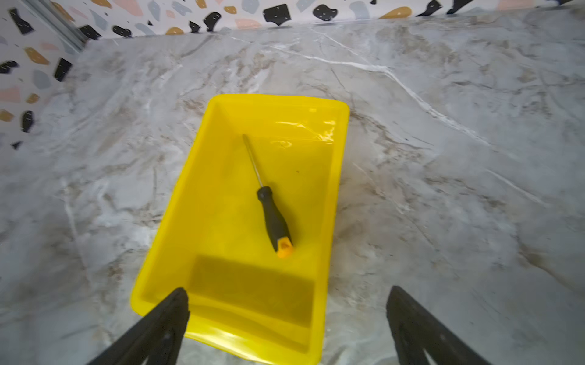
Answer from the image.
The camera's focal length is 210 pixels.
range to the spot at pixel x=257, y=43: 0.414 m
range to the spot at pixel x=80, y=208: 0.332 m
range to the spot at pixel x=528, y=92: 0.285 m
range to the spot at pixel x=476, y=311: 0.207 m
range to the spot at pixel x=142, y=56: 0.457 m
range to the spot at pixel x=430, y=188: 0.258 m
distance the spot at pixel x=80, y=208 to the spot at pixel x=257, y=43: 0.416 m
